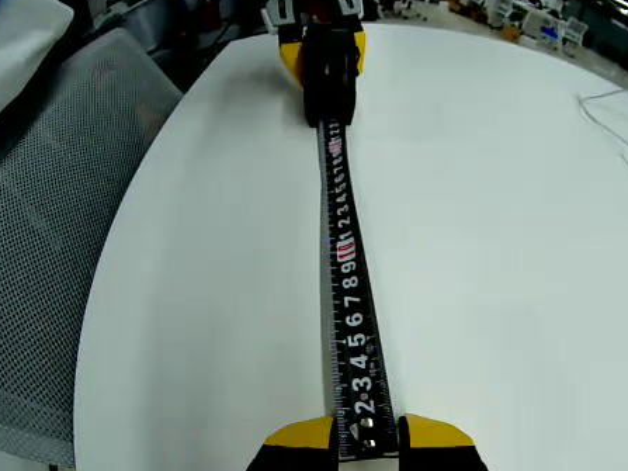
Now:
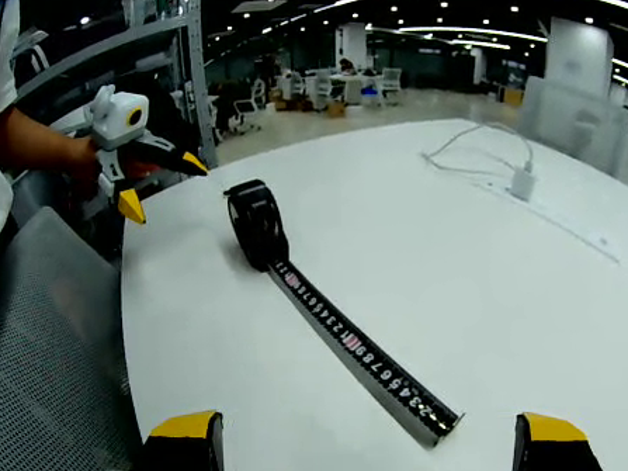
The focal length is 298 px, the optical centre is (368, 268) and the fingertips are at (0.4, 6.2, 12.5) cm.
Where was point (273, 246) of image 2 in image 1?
[335, 98]
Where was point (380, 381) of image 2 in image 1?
[338, 326]
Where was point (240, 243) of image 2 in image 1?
[304, 88]
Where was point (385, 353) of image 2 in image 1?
[370, 288]
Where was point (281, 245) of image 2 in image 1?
[346, 100]
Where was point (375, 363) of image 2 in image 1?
[353, 295]
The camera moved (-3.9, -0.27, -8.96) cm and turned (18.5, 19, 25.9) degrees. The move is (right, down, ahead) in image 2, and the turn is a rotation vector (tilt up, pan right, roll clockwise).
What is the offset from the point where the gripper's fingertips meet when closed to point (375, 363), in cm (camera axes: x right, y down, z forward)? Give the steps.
In image 1: (353, 295)
Lens distortion: small
With the camera's turn undone = (353, 295) rotated by (-18.5, -19, -25.9) degrees = (285, 431)
Shift in x = 285 - 375 = -90 px
Pixels from centre = 285 - 368 = -83 px
Depth = (focal length * move right - pixels from centre * move ahead) / shift = (298 * (-3.9) - (-83) * (-8.96)) / (-90) = (-1162.2 - 743.68) / (-90) = -1905.88 / (-90) = 21.2 cm
Right of the camera ≈ 0.5 cm
Down from the camera ≈ 7.0 cm
Offset = (right, down, depth) - fingertips = (0.5, 7.0, 21.2) - (0.4, 6.2, 12.5) = (0.1, 0.8, 8.7) cm
Between the fingers? no
